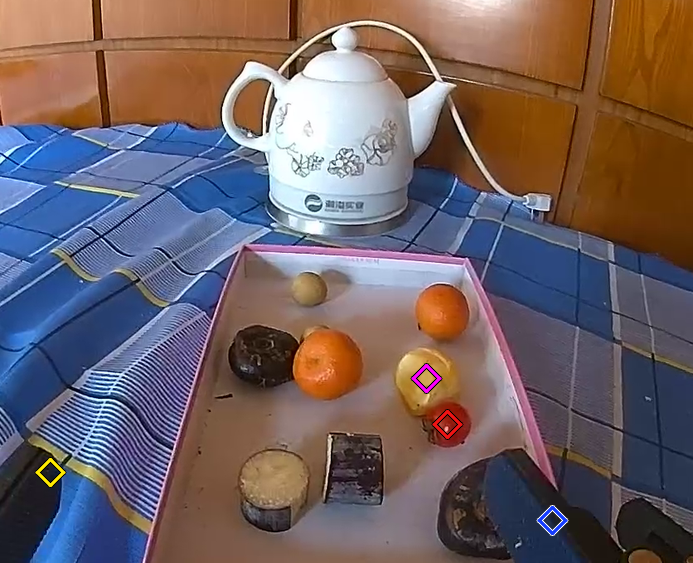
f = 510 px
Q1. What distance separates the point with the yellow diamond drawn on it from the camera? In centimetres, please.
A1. 9.0 centimetres from the camera.

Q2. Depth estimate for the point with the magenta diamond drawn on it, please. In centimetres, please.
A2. Around 29.7 centimetres.

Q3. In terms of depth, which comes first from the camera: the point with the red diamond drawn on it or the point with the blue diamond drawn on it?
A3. Pretty sure it's the point with the blue diamond drawn on it.

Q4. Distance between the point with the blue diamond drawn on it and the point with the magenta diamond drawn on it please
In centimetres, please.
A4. About 21.3 centimetres apart.

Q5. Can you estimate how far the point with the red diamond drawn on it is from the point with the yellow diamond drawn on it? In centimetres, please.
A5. Looks like 22.0 centimetres.

